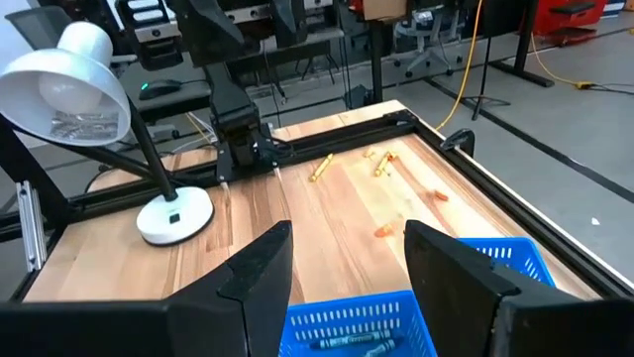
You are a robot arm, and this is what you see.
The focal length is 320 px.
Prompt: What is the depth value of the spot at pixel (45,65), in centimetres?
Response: About 32.4 centimetres

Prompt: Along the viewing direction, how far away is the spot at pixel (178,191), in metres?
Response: About 0.591 metres

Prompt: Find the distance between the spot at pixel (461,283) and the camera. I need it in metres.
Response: About 0.071 metres

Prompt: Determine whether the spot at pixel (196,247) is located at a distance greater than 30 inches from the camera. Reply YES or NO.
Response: NO

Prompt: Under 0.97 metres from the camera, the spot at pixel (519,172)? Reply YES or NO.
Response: NO

